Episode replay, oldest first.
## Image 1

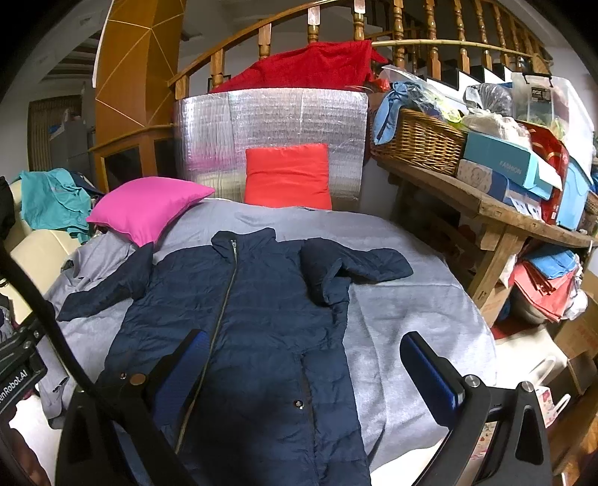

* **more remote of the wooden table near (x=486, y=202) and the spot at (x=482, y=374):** the wooden table near (x=486, y=202)
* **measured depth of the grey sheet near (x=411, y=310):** 44.8 cm
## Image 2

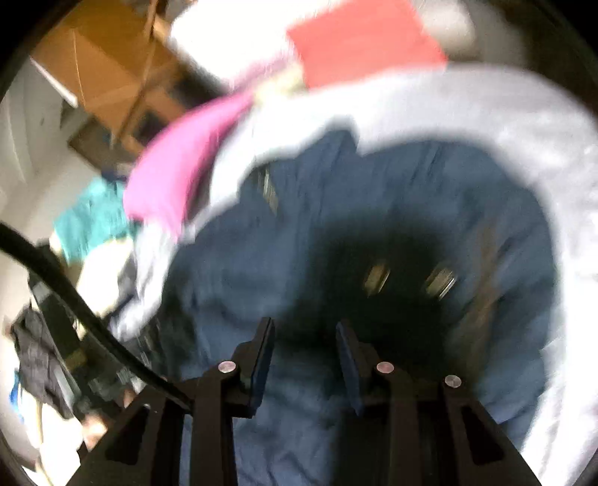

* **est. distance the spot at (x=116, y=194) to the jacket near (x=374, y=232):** 96.1 cm
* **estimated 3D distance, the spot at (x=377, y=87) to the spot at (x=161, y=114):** 78.1 cm
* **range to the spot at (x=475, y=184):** 12.1 cm
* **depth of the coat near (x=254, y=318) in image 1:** 41.5 cm
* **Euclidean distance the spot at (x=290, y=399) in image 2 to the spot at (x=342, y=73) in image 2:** 66.2 cm
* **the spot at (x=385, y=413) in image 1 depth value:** 27.4 cm
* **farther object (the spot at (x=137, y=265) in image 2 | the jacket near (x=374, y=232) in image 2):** the spot at (x=137, y=265) in image 2
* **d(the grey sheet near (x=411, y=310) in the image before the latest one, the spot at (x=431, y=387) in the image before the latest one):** 42.0 cm
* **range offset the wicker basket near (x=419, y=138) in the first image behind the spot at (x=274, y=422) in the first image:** 41.0 cm
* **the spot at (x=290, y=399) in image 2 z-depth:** 15.1 cm
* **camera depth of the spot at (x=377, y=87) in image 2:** 34.2 cm
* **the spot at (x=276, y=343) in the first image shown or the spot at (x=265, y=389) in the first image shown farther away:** the spot at (x=276, y=343) in the first image shown
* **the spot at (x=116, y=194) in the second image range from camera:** 65.6 cm
